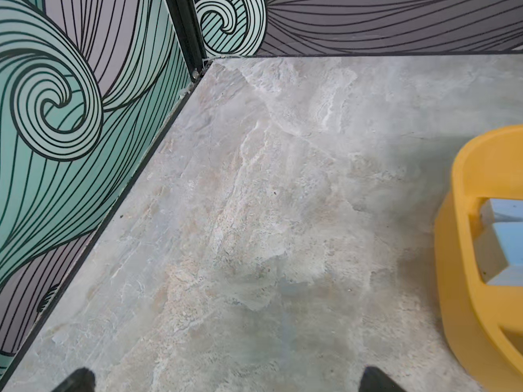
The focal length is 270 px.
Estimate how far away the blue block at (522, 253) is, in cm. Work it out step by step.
Actual size ≈ 4.0 cm
Opposite edges: (522, 222), (522, 286)
Size in the image = 286 − 222 = 64 px
Distance from the camera = focal length × actual size ÷ size in the image = 270 × 4.0 ÷ 64 = 16.9 cm
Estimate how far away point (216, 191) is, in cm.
29.3
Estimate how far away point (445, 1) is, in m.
0.32
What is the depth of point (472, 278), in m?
0.14
